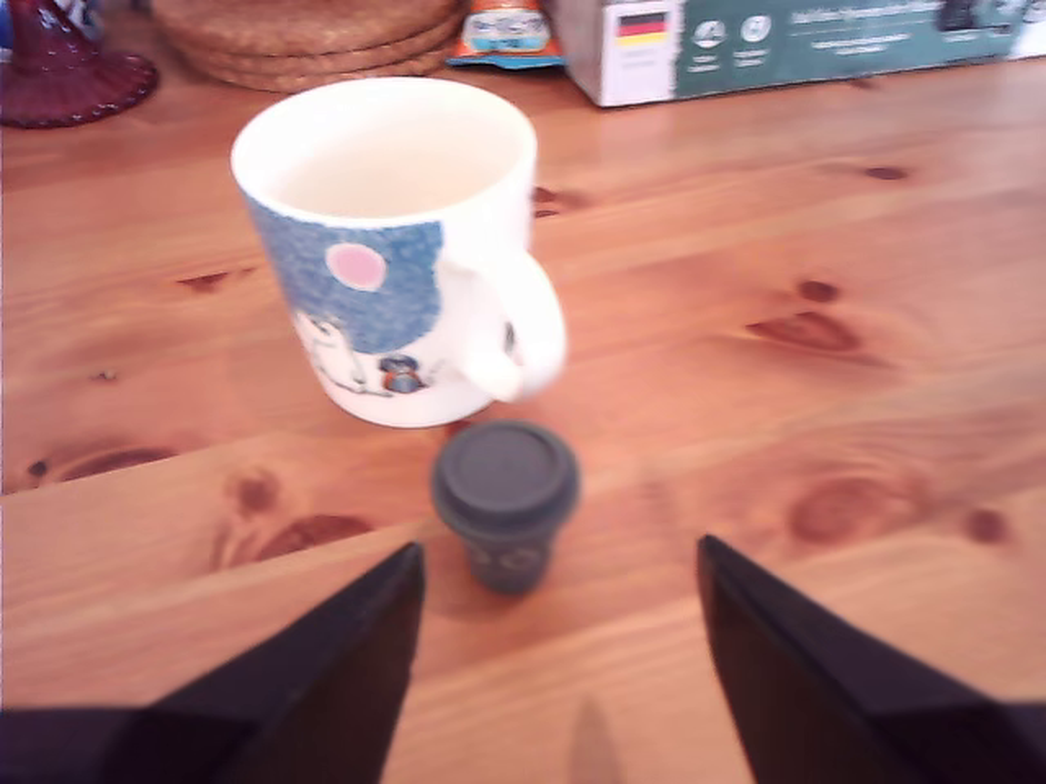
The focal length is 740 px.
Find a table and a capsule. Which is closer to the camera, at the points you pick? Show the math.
Table: pixel (850, 244), depth ≈ 31.4 cm
Capsule: pixel (505, 500), depth ≈ 16.8 cm
Comparison: 16.8 < 31.4
Closer to the camera: capsule
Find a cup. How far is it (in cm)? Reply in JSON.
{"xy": [393, 244], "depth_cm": 18.1}
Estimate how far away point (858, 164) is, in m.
0.36
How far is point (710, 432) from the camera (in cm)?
23.9
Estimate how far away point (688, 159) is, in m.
0.37
